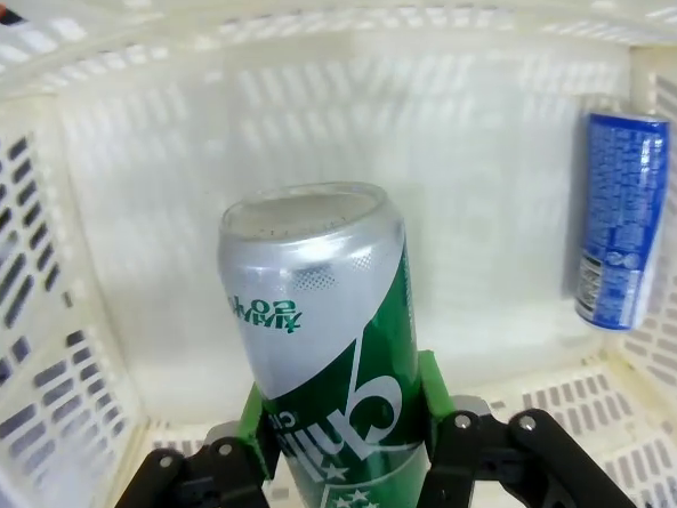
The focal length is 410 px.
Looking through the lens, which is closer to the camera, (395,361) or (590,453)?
(395,361)

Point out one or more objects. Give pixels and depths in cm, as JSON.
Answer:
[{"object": "green drink can", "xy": [324, 345], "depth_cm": 9.6}, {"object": "cream Shopping basket", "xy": [176, 151], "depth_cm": 20.9}, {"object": "blue drink can", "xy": [620, 236], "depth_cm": 19.8}]

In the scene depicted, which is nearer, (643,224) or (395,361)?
(395,361)

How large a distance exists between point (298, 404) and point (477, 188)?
6.83 inches

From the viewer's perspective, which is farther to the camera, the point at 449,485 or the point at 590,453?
the point at 590,453

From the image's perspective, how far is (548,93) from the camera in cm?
21.0

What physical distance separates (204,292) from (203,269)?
0.01 meters

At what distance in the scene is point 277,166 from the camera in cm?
21.7

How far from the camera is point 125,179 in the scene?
0.21m

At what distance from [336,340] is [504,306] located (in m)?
0.20

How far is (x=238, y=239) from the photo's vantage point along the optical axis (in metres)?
0.10

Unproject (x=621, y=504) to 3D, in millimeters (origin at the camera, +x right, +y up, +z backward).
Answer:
(66, -58, -67)

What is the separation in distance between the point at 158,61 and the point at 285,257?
0.544 ft

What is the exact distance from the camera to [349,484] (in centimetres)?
11.4

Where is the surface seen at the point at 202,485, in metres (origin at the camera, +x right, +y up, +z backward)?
(-0.035, -0.059, -0.090)

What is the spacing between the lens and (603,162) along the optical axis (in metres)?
0.20

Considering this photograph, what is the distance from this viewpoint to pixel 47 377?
17.0 cm

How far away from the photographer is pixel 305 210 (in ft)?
0.34
